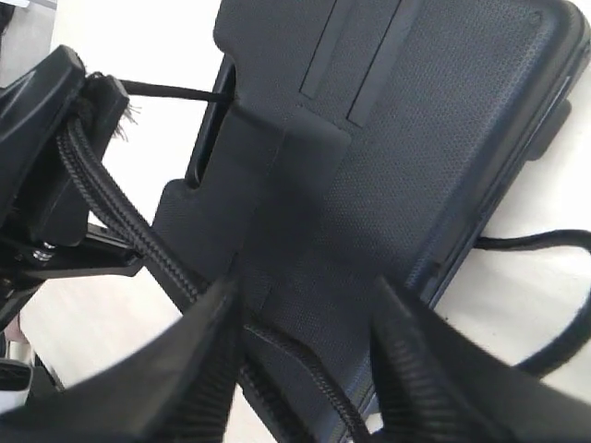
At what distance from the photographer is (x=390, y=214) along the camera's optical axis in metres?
0.206

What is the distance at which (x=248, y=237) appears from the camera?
26.5 centimetres

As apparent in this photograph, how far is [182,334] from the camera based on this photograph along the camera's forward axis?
0.277ft

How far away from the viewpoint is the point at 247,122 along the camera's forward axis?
269 millimetres

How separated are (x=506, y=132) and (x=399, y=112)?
4.5 cm

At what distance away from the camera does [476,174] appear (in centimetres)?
18.4

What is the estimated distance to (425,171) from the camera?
19.5cm

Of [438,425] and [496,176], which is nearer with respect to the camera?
[438,425]

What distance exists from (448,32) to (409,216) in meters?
0.078

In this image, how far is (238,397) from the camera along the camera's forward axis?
37.0cm

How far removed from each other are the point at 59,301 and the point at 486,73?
1.902ft

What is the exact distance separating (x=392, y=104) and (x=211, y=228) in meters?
0.141

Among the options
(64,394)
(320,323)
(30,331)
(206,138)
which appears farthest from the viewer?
(30,331)

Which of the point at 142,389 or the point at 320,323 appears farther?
the point at 320,323

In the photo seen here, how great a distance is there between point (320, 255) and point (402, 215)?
0.162ft

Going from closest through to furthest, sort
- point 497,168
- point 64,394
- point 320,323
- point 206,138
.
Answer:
point 64,394 < point 497,168 < point 320,323 < point 206,138

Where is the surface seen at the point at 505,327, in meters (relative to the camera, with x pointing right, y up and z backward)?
(0.111, -0.066, -0.241)

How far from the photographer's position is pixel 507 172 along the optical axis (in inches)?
7.77

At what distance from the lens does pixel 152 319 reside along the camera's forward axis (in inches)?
17.81

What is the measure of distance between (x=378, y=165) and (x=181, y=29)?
0.305 m

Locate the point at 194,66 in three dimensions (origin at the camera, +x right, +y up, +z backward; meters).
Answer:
(-0.092, 0.124, -0.420)

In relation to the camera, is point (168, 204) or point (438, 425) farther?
point (168, 204)

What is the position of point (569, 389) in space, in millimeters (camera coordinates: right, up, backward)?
(133, -91, -222)
